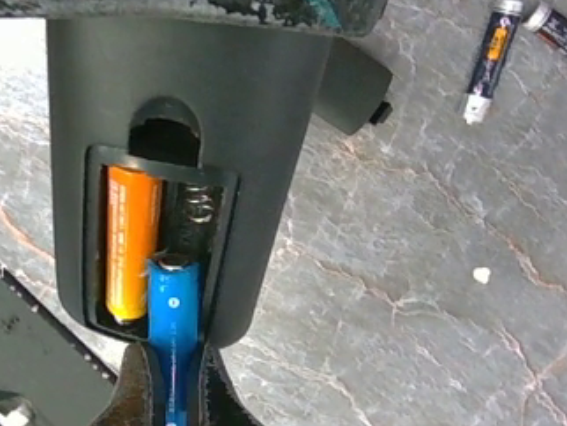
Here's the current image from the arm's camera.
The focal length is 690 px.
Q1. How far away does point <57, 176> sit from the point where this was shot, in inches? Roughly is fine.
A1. 5

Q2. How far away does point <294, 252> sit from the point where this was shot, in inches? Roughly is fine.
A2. 11

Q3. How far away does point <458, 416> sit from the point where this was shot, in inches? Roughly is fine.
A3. 12

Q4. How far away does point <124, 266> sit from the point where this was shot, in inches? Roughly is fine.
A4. 5

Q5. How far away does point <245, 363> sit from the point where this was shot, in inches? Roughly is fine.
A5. 12

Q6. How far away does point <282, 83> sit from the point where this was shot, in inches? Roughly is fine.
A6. 4

